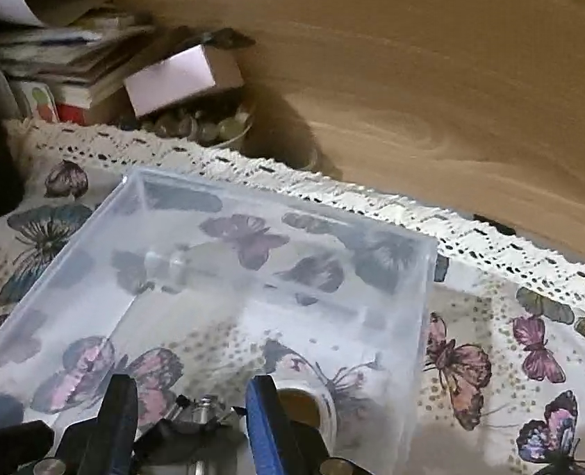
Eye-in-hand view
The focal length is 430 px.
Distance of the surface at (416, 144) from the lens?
approx. 14.1 inches

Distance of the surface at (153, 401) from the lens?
approx. 7.8 inches

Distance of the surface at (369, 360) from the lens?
approx. 9.2 inches

